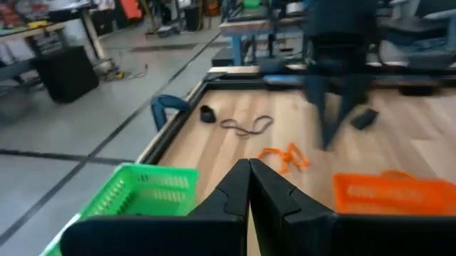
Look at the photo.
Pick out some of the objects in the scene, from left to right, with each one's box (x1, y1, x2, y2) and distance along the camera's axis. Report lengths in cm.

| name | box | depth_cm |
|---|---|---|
| black bin | [33, 46, 99, 103] | 288.2 |
| green plastic basket | [41, 164, 198, 256] | 31.4 |
| black plastic part | [150, 95, 190, 131] | 52.1 |
| black bin | [183, 4, 203, 31] | 549.4 |
| black plastic part | [200, 105, 217, 123] | 47.8 |
| black plastic part | [202, 72, 227, 82] | 65.5 |
| orange strap | [257, 143, 309, 174] | 36.5 |
| orange plastic basket | [333, 170, 456, 215] | 24.3 |
| orange strap | [380, 169, 416, 180] | 31.9 |
| black plastic part | [399, 86, 437, 97] | 24.3 |

